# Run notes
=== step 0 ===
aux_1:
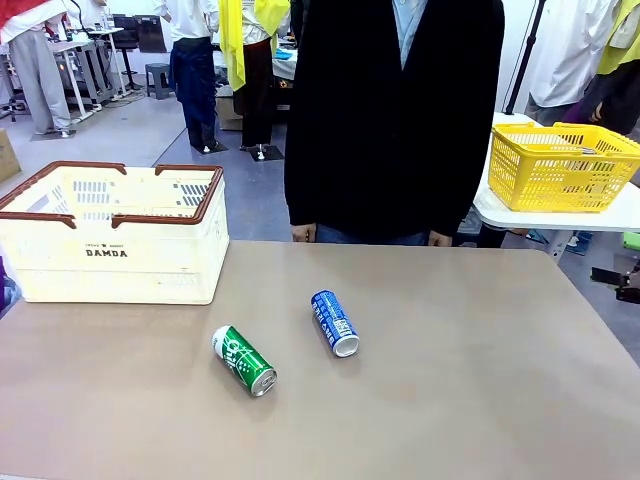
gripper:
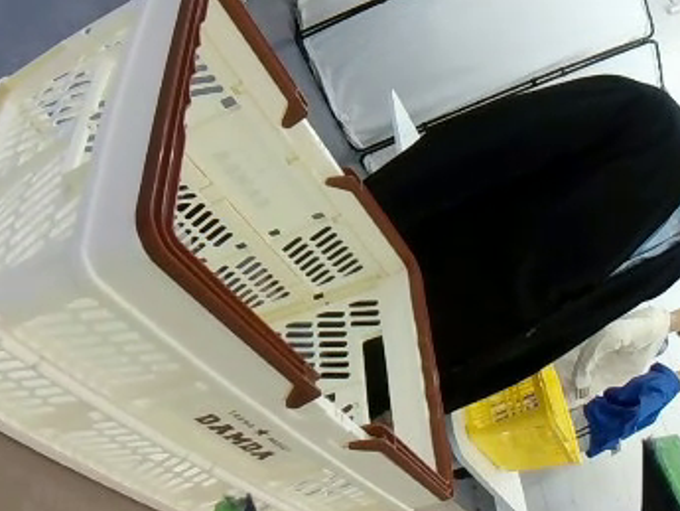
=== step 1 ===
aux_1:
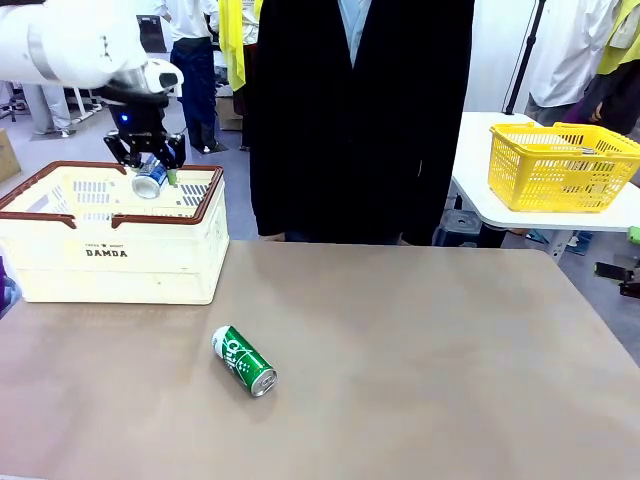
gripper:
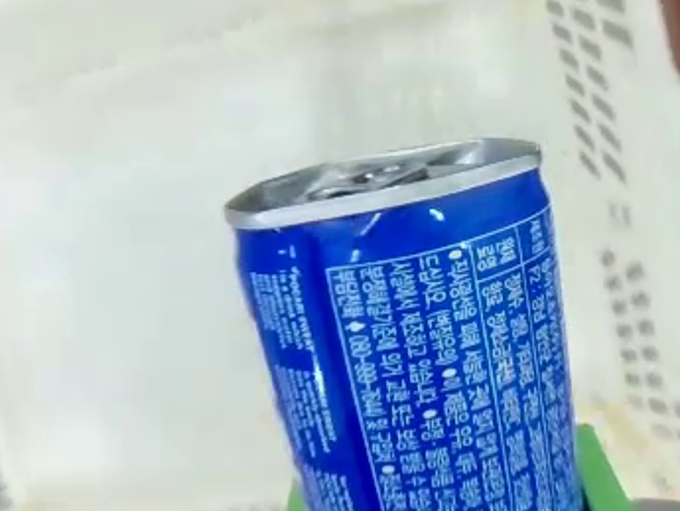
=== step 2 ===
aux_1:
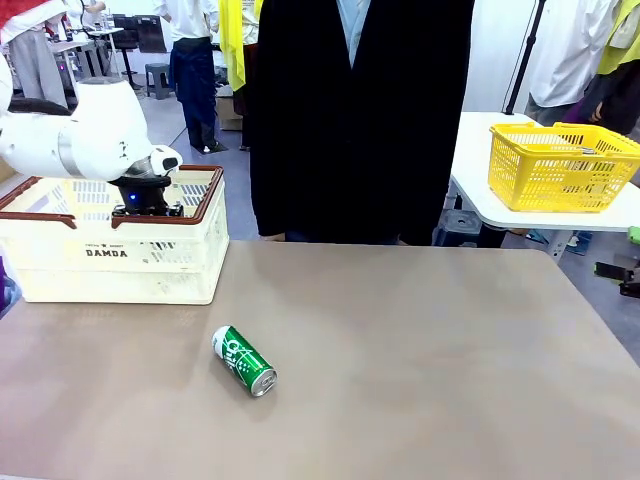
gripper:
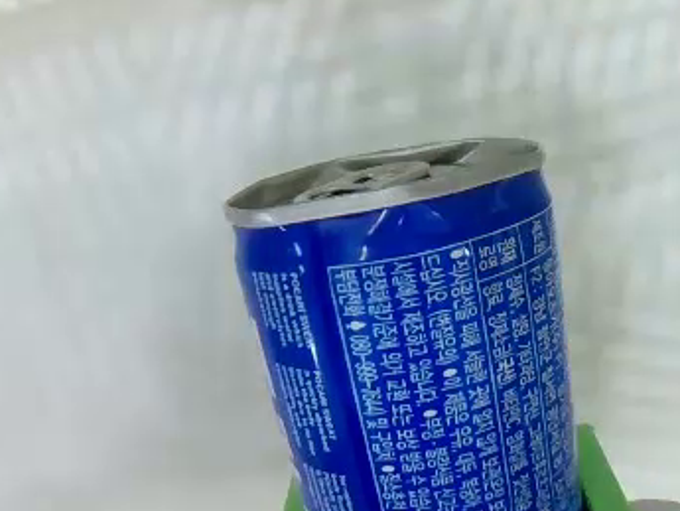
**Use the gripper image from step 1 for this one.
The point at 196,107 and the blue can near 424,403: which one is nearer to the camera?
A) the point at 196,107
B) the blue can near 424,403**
B

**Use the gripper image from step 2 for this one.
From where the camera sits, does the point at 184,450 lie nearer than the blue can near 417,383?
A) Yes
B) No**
B

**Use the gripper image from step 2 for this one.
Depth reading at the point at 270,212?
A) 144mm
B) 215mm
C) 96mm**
C

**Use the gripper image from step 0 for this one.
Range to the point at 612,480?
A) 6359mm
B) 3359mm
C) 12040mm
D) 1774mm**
B

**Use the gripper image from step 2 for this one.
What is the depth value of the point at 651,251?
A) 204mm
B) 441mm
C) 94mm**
A

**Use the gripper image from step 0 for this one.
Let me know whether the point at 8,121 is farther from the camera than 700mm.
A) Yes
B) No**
B

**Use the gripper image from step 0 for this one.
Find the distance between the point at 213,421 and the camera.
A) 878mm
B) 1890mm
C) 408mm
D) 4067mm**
C

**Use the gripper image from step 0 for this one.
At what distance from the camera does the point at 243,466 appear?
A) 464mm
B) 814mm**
A

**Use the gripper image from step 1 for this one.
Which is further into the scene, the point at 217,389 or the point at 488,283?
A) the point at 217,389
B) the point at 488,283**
A

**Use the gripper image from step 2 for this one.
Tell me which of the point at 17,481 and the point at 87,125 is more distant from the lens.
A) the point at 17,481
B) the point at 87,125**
A

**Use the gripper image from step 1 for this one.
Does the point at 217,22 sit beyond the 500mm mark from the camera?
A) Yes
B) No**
B

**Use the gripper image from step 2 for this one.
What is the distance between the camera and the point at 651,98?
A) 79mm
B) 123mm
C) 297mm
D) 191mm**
D

